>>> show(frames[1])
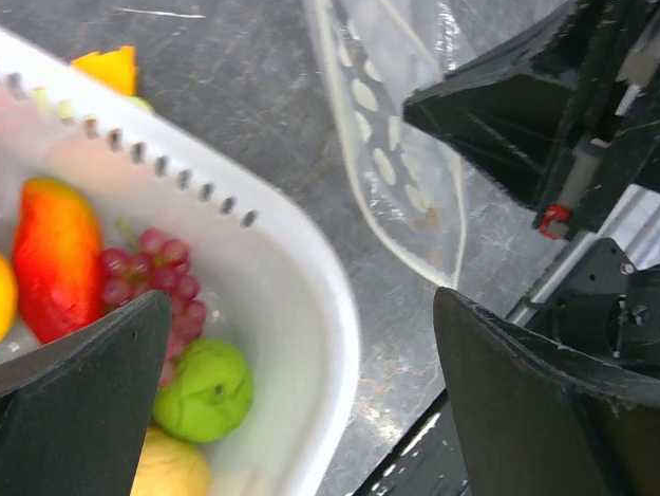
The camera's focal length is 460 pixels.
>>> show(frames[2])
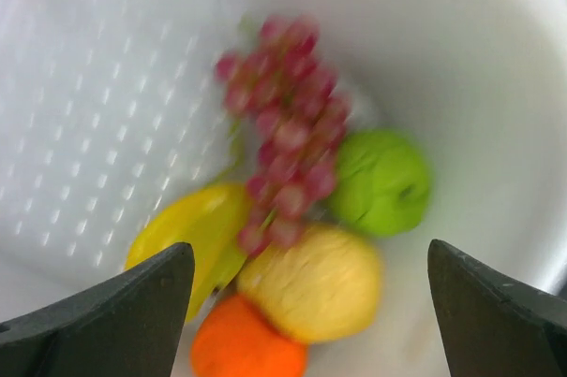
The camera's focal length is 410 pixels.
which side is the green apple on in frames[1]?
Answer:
left
